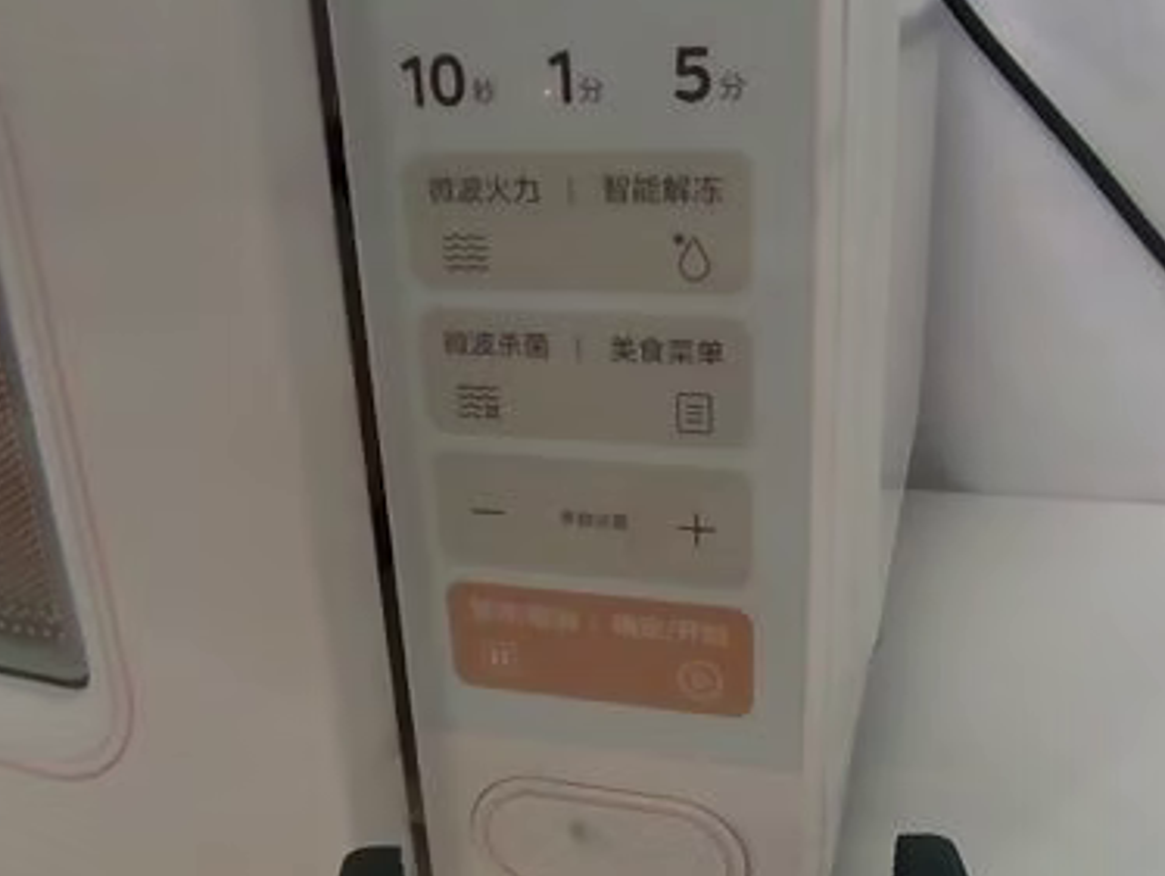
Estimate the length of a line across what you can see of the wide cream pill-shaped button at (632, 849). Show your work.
True size ≈ 5.7 cm
Edges: (476, 823), (746, 869)
Apparent size = √((746 - 476)² + (869 - 823)²) = 274 px
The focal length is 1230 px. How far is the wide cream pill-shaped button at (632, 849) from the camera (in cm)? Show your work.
Distance from the camera = focal length × true size / apparent size = 1230 × 5.7 / 274 = 25.6 cm
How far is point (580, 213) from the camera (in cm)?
19.9
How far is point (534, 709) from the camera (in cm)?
24.0
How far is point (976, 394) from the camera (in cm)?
50.2
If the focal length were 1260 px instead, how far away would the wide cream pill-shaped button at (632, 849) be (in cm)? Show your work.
Distance from the camera = focal length × true size / apparent size = 1260 × 5.7 / 274 = 26.2 cm
